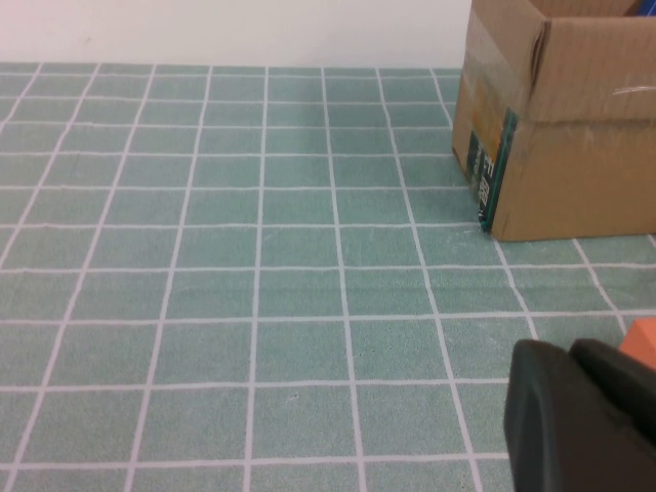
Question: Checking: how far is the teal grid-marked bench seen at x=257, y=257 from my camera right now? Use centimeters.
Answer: 36.9

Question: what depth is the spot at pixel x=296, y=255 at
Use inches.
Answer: 14.6

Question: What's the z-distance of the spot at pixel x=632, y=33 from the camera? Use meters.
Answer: 0.296

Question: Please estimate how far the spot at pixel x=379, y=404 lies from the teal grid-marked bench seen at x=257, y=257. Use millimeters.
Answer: 122

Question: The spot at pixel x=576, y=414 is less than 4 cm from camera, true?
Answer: No.

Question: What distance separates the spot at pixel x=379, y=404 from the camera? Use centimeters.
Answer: 29.2

